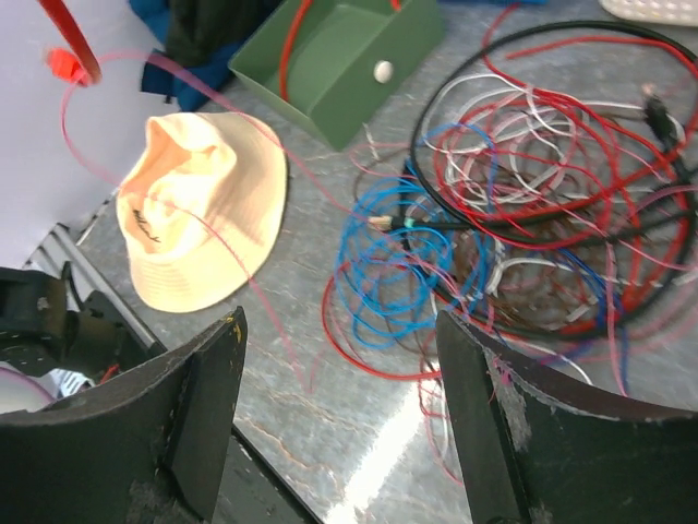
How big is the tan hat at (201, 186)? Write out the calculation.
True span ≈ 22.9 cm
Edge pixels: (201, 114), (201, 308)
Span in the image = 308 − 114 = 194 px
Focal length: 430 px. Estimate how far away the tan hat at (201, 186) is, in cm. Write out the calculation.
Distance from the camera = focal length × true span / span in the image = 430 × 22.9 / 194 = 50.8 cm
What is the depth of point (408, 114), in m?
0.455
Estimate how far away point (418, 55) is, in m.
0.466
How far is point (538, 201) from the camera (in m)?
0.339
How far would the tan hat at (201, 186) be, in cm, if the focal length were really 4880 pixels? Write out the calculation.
Distance from the camera = focal length × true span / span in the image = 4880 × 22.9 / 194 = 576.0 cm
